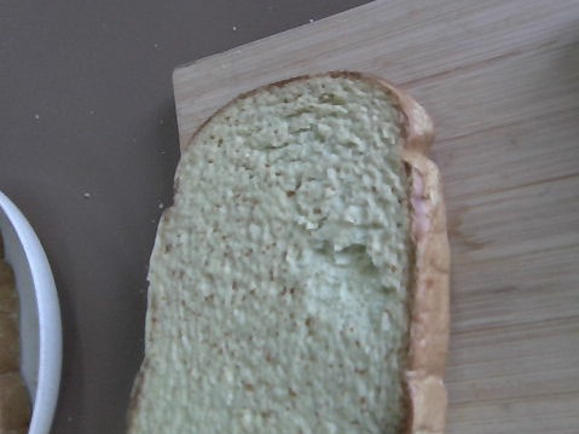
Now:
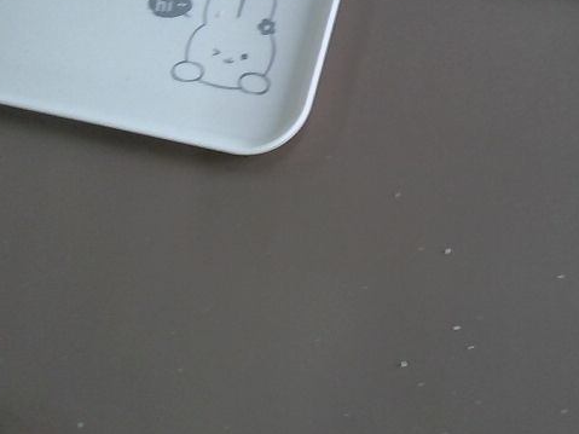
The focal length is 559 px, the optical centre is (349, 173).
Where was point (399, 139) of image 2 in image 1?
out of view
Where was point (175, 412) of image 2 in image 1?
[116, 49]
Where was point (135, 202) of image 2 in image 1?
out of view
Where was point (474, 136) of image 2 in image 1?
out of view
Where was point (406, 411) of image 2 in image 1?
out of view
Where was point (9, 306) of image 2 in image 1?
out of view
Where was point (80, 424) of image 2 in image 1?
[43, 107]
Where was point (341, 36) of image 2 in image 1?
out of view
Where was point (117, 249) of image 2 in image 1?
out of view
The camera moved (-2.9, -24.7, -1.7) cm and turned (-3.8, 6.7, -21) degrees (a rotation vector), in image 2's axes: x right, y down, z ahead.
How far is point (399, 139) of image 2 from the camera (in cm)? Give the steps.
Match in image 1: out of view, so can't triangulate
Depth by eye ≈ 28.9 cm
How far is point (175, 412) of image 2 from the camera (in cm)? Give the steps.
Match in image 1: (116, 49)
Lens distortion: small
Without the rotation = (116, 49) rotated by (3.8, -6.7, 21) degrees = (103, -92)
Parallax in y = -92 - 412 = -504 px
Pixels from centre = -92 - 173 = -265 px
Depth = (focal length · move down - pixels from centre · move ahead) / parallax = (559 · (-24.7) - (-265) · (-1.7)) / (-504) = (-13807.3 - 450.5) / (-504) = -14257.8 / (-504) = 28.3 cm
